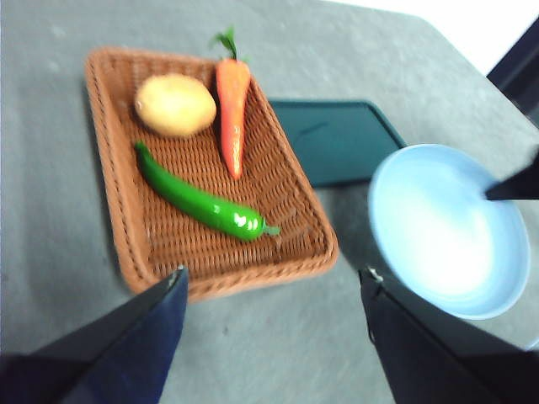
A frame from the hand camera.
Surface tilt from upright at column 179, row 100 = 60 degrees
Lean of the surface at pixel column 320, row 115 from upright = 90 degrees
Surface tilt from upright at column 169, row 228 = 88 degrees
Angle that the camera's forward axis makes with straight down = 43 degrees
